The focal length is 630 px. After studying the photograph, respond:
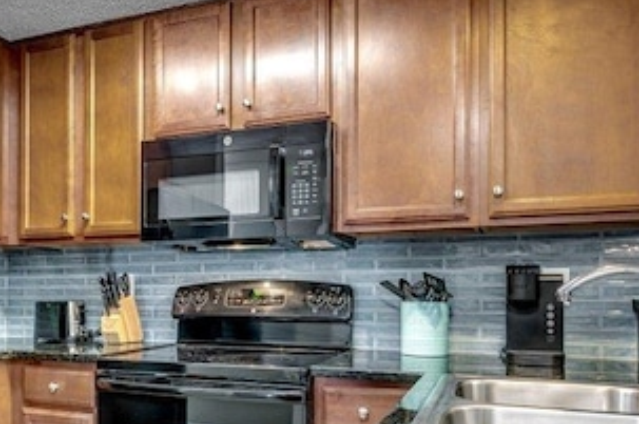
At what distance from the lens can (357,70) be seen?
2.32 m

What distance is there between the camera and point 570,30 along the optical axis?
2158mm

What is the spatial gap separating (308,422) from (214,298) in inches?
33.2

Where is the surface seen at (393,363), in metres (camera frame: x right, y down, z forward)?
(0.23, 0.50, 2.10)

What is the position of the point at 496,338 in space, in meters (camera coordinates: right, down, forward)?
(0.62, 0.47, 2.38)

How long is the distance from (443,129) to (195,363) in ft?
3.72

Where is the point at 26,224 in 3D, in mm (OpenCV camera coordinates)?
(-1279, 50, 2609)

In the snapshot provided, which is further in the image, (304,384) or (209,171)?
(209,171)

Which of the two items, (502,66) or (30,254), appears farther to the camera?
(30,254)

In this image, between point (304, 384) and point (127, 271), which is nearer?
point (304, 384)

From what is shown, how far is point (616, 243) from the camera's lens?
235 centimetres

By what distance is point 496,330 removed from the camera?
2387 millimetres

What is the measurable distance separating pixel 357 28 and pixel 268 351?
1230 millimetres

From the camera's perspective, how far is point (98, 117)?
2.58 meters

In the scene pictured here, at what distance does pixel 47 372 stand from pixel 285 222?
3.58ft

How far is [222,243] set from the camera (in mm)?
2463

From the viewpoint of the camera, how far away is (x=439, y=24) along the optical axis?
7.44 ft

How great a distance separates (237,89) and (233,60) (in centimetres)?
12

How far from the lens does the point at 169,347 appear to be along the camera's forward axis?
2.61 metres

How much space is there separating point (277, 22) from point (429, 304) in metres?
1.16

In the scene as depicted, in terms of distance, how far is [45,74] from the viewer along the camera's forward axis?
2.67 meters

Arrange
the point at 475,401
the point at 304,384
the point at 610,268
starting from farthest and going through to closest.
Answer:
1. the point at 304,384
2. the point at 475,401
3. the point at 610,268

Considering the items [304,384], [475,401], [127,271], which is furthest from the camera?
[127,271]
